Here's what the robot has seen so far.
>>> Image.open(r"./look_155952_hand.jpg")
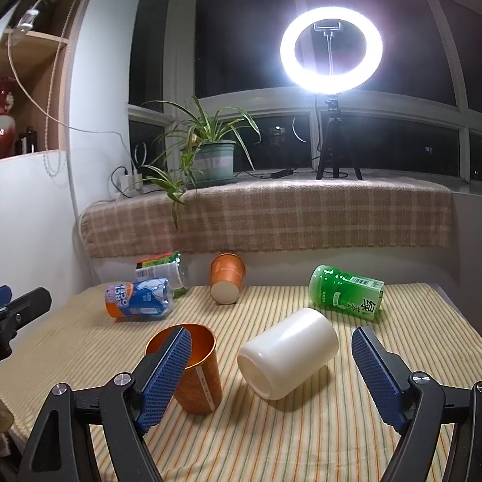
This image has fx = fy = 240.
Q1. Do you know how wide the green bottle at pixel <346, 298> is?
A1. ~6.2 cm

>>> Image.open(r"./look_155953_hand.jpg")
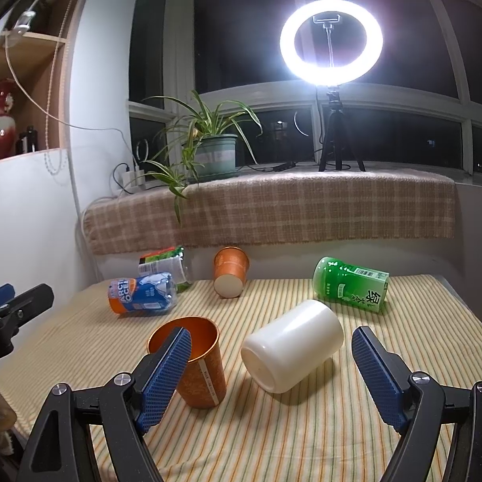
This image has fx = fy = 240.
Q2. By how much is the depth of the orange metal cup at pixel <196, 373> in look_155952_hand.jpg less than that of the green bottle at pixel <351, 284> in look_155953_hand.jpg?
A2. 16.3 cm

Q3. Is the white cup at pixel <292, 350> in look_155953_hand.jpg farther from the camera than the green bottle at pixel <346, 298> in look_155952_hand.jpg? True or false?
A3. False

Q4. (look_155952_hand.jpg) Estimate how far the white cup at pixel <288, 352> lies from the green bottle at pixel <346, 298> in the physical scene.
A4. ~17.0 cm

